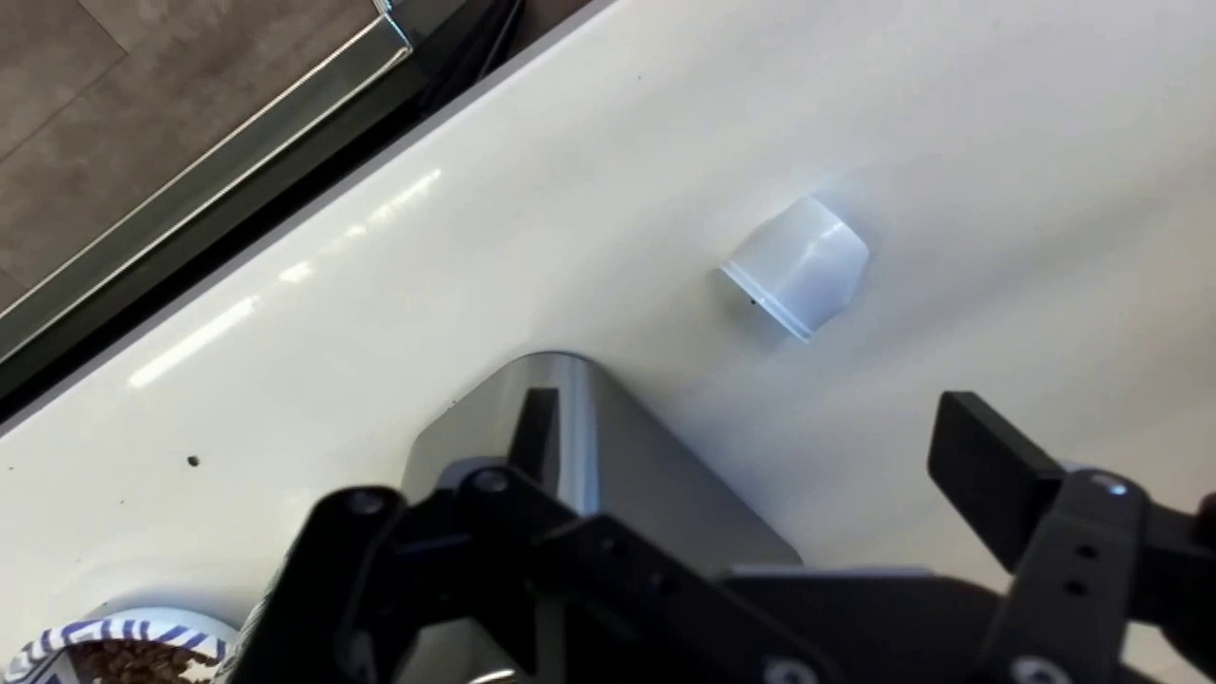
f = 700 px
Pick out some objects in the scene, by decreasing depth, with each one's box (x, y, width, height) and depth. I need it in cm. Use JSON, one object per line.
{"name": "white plastic cup", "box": [4, 607, 233, 77], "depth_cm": 36.7}
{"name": "white plastic cup", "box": [721, 197, 148, 145], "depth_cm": 28.5}

